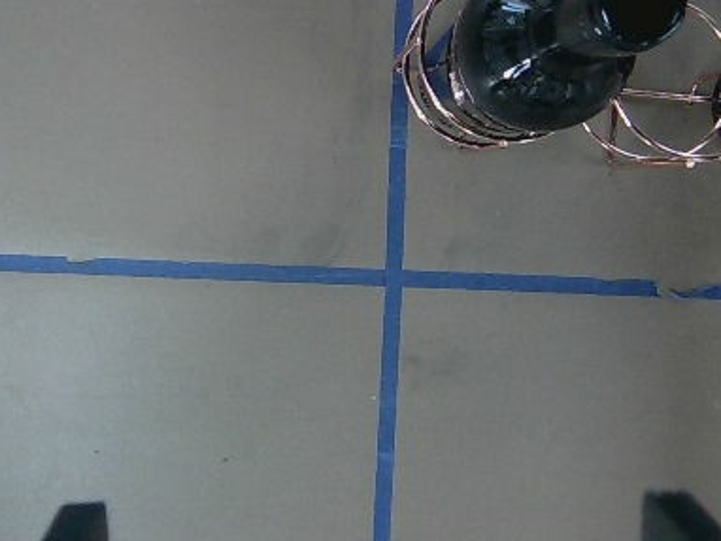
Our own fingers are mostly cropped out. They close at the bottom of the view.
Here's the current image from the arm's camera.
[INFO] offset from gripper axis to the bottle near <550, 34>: Right 74 millimeters and up 101 millimeters
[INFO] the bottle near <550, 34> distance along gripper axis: 156 millimeters
